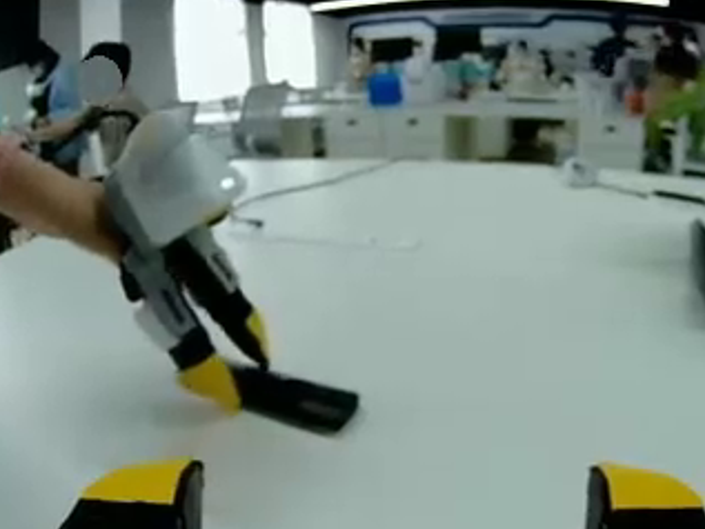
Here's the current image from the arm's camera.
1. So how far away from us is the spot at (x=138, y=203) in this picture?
26.7 centimeters
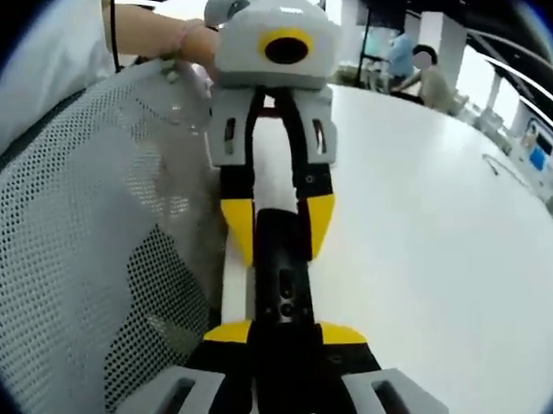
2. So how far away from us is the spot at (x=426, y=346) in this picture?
9.6 centimeters
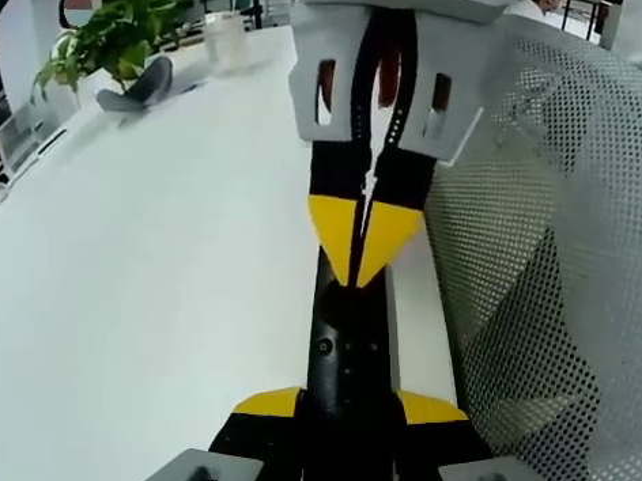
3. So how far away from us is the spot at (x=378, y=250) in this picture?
12.0 centimeters
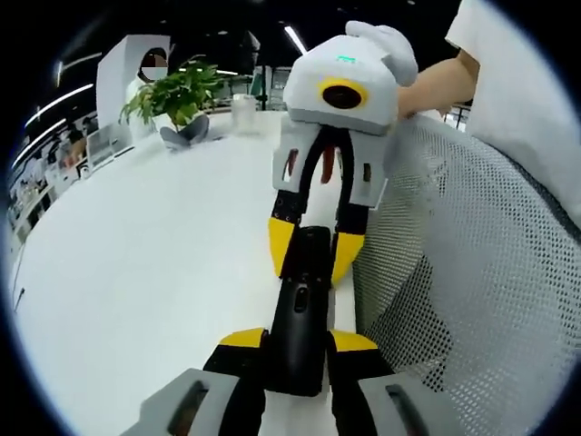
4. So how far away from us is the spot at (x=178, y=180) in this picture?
30.3 centimeters
